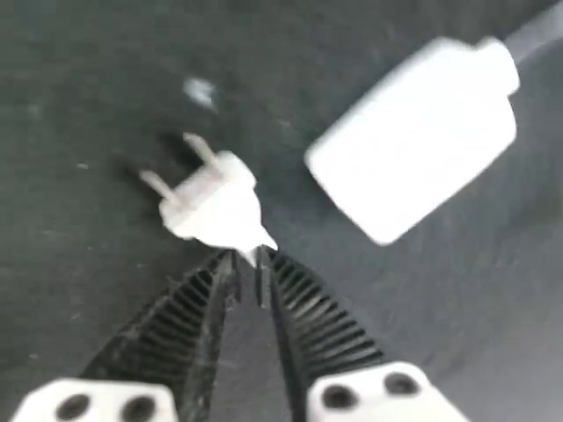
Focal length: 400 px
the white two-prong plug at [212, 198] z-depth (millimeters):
104
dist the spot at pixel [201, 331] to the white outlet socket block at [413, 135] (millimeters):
70
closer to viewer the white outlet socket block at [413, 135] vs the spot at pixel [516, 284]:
white outlet socket block at [413, 135]
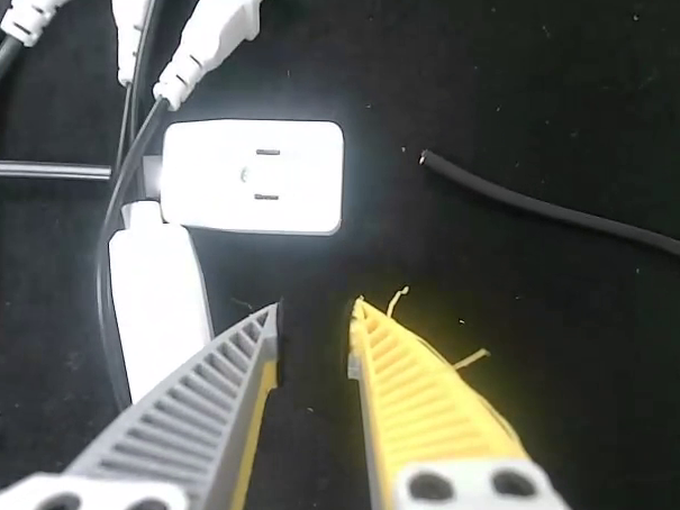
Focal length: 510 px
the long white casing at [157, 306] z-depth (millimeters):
128
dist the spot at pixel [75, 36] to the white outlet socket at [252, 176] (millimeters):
74
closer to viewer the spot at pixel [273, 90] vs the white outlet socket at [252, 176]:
white outlet socket at [252, 176]
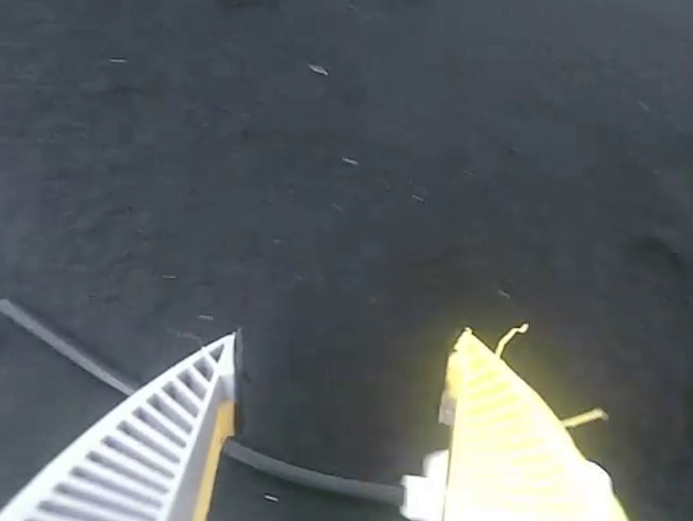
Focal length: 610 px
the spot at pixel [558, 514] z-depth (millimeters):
81
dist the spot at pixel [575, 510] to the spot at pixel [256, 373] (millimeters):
120
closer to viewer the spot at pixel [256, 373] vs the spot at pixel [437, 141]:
spot at pixel [256, 373]
